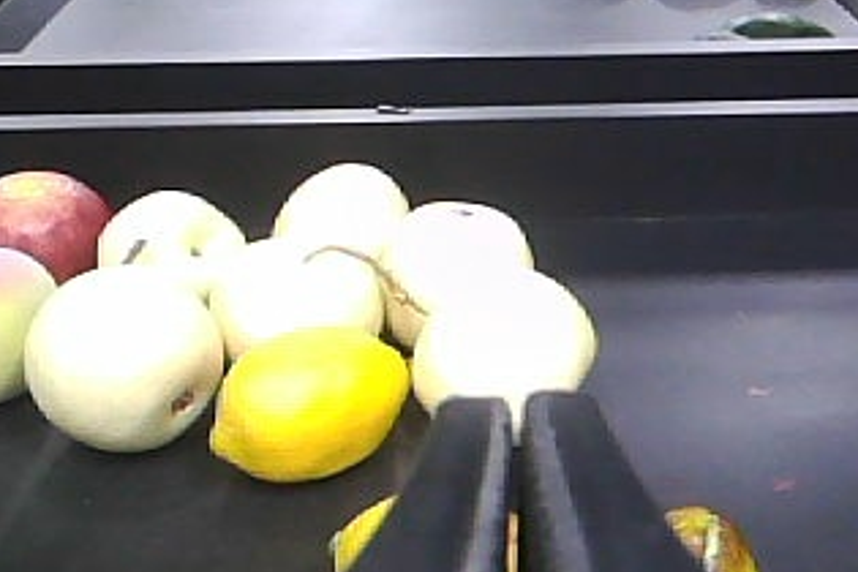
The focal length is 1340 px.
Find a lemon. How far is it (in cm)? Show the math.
Location: (309, 404)
Edge pixels: (219, 404), (401, 404)
Size in pixels = 401 - 219 = 182 px
True size ≈ 8.0 cm
Depth = focal length · true size / size in pixels = 1340 · 8.0 / 182 = 58.9 cm
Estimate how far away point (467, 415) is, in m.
0.116
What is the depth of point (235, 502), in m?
0.588
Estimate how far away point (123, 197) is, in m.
0.834
